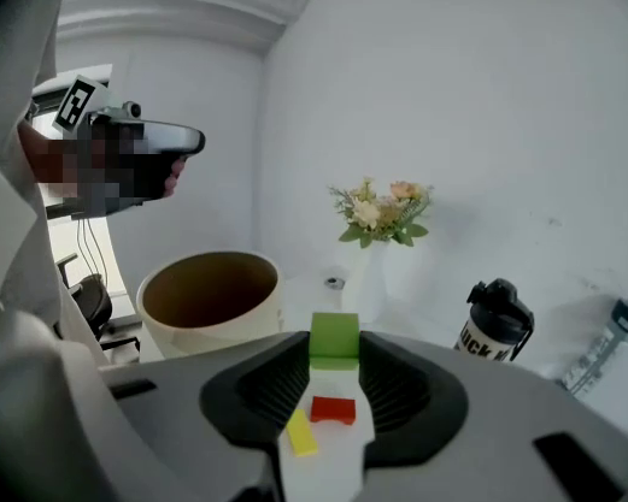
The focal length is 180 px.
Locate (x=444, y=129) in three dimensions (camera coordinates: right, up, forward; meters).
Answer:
(0.272, 0.261, 0.281)

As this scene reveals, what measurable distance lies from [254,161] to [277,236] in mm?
608

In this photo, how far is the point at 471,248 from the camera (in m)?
0.291

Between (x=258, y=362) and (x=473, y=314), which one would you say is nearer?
(x=258, y=362)

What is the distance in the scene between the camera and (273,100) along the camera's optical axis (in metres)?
0.874

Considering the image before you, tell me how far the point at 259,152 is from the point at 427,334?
128.5 cm

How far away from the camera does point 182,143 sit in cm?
14.4

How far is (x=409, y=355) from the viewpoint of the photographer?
0.069 meters

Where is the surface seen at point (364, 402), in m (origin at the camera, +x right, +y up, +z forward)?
(0.073, -0.241, 0.232)

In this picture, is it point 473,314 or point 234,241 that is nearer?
point 473,314

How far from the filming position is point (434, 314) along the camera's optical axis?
38.3 cm

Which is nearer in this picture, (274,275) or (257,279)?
(274,275)

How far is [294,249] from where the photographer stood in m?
0.899

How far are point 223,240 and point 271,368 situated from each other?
4.763 ft

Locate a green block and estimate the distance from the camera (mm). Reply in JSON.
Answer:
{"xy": [335, 338], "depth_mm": 108}

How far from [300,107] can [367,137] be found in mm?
437

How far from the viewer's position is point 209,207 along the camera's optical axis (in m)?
1.209

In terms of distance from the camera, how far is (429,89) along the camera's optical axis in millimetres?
274
